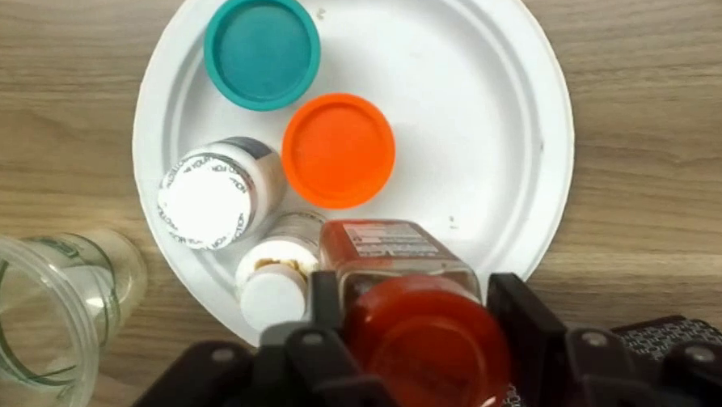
1. Which is at less depth: the surface at 217,187 or the white plate at 466,102?
The surface at 217,187 and the white plate at 466,102 differ in depth, and the closer of them is the surface at 217,187.
2. Along the camera's optical axis, how much farther is the surface at 709,217 than the surface at 567,345, in cm?
The surface at 709,217 is more remote from the camera than the surface at 567,345 by 19.0 centimeters.
3. Which is at a greater distance from the camera, the surface at 515,386 or the surface at 1,278?
Of the two, the surface at 515,386 and the surface at 1,278, the farther is the surface at 1,278.
4. From where this photo was taken, how far away is the surface at 217,259, in cm?
The surface at 217,259 has a depth from the camera of 31.7 centimeters.
5. How far is the surface at 515,386 located from the surface at 565,209, in cm?
The surface at 515,386 and the surface at 565,209 sit about 18.4 centimeters from each other.
6. What's the distance to the surface at 565,209 from the camera position, in cm?
The distance from the camera to the surface at 565,209 comes out to 32.0 centimeters.
